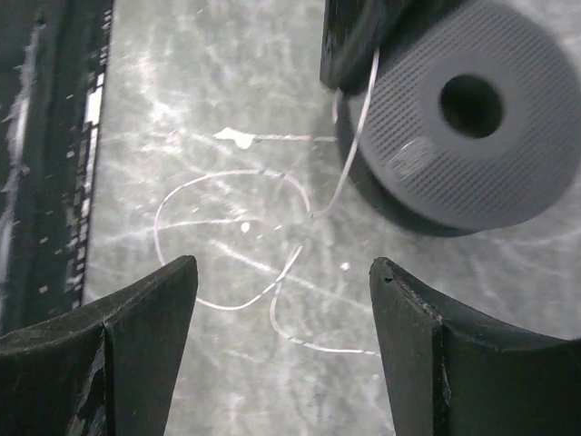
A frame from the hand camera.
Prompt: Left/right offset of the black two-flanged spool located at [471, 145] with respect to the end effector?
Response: Right by 141 millimeters

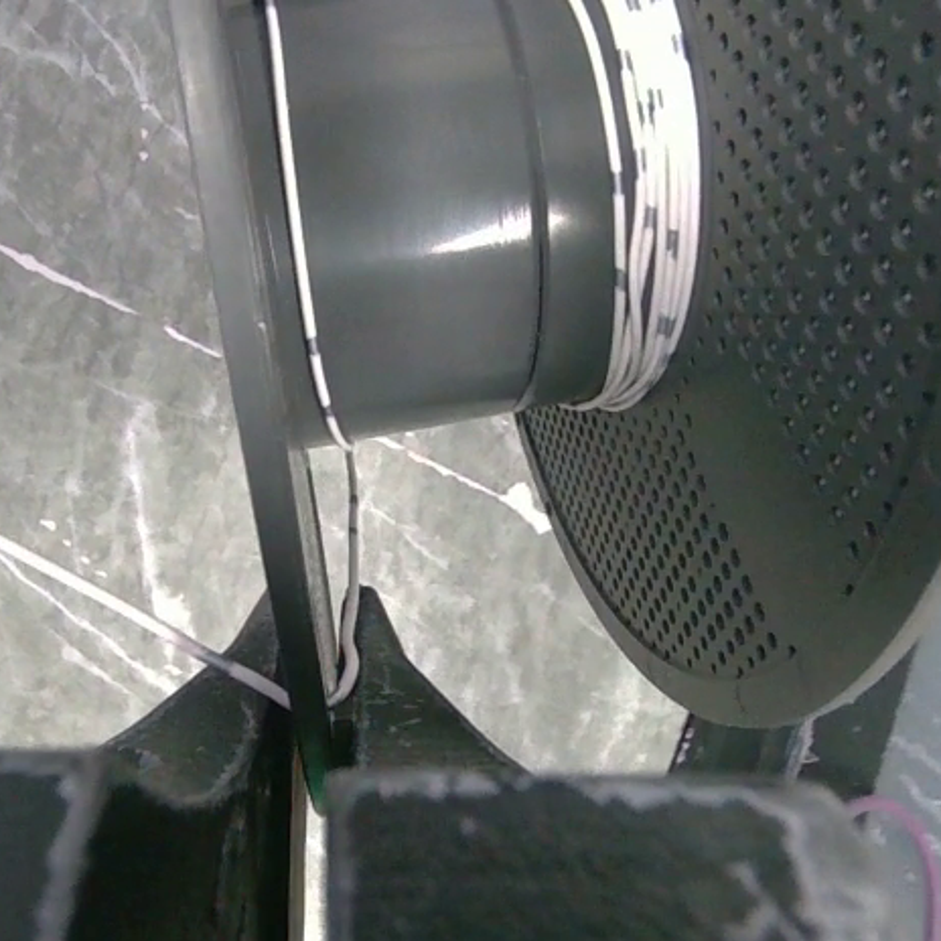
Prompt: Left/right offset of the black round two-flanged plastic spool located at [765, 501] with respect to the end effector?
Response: Right by 63 millimeters

